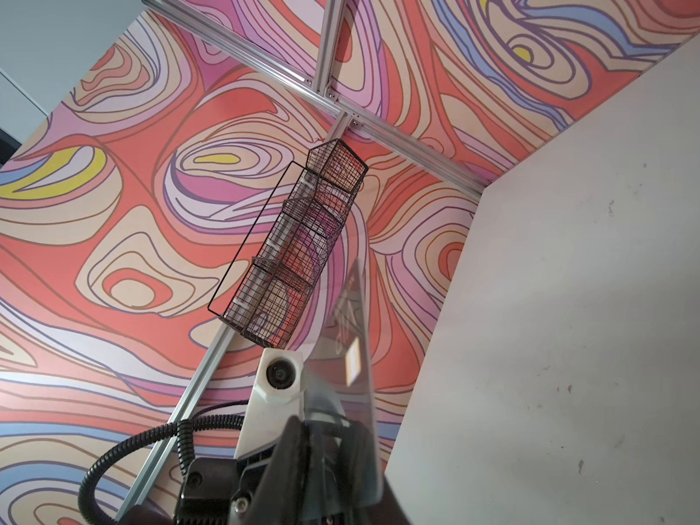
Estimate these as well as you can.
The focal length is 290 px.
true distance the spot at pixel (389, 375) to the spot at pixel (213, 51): 0.837 metres
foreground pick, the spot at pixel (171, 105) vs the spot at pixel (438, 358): the spot at pixel (438, 358)
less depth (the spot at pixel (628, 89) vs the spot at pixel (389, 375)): the spot at pixel (628, 89)
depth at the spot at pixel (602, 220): 0.377 metres
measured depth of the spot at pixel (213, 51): 0.701 metres
